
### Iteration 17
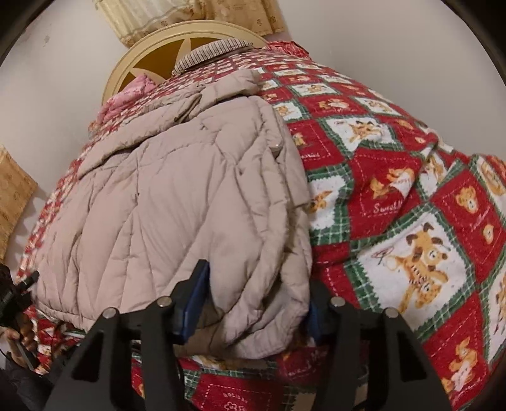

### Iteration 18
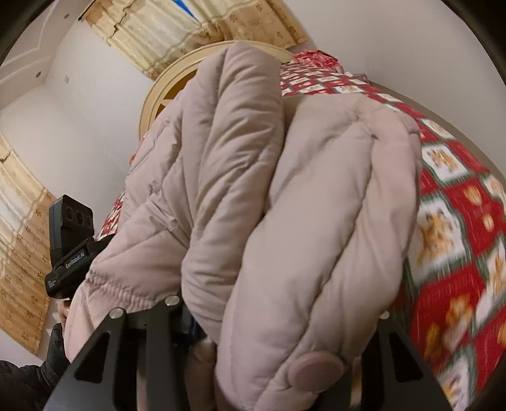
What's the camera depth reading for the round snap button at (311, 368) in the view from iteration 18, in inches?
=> Approximately 1.7 in.
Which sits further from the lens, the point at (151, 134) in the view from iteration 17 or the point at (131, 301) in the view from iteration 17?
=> The farther one is the point at (151, 134) in the view from iteration 17.
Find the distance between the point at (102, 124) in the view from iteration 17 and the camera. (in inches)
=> It's 47.5 in away.
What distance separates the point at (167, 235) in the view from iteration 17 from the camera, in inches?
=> I'd say 5.1 in.
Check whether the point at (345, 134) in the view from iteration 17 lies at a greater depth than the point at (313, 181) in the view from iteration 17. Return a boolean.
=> true
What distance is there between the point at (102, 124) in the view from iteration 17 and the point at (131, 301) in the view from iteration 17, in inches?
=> Straight line: 72.4 in.
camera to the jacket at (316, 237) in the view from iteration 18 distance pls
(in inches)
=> 2.3 in from the camera.
